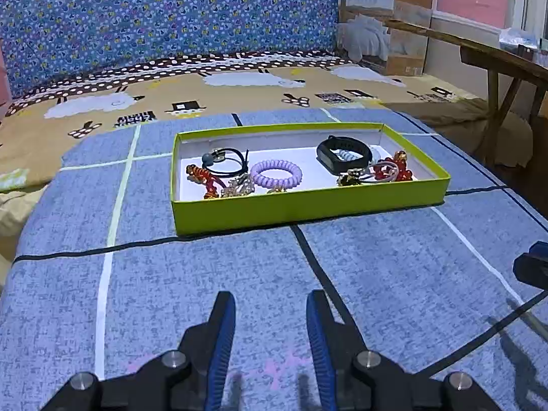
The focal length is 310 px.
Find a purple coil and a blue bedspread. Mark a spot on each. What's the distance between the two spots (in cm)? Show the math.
Purple coil: pixel (286, 165), depth ≈ 33.5 cm
Blue bedspread: pixel (103, 288), depth ≈ 19.8 cm
Offset in the image plane ≈ 17.5 cm
Depth offset = 33.5 - 19.8 = 13.7 cm
Total distance = √(offset in the image plane² + depth offset²) = √(17.5² + 13.7²) = 22.2 cm
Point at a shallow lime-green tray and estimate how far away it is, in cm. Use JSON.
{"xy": [204, 215], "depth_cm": 24.3}
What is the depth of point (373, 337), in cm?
17.7
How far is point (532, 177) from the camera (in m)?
0.911
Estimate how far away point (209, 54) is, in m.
1.298
